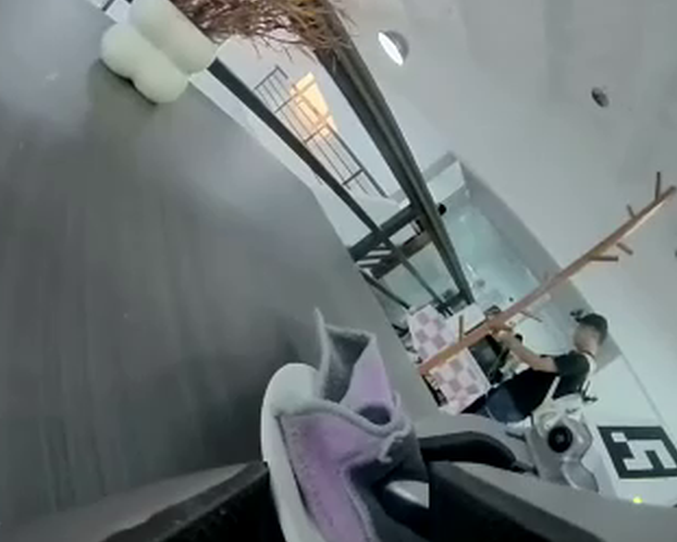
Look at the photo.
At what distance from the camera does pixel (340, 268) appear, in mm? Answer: 515 millimetres
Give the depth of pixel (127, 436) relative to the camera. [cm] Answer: 9.1 centimetres
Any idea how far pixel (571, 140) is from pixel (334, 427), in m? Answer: 5.006 metres
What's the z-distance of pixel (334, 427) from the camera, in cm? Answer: 13.3 centimetres
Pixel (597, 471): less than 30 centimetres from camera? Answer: Yes
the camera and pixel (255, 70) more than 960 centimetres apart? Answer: No
